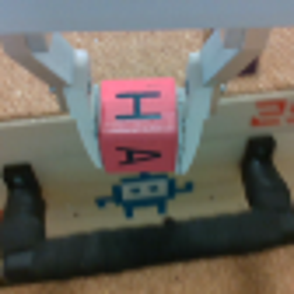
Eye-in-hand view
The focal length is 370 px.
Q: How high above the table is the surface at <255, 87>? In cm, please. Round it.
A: 0 cm
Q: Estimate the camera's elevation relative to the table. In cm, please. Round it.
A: 17 cm
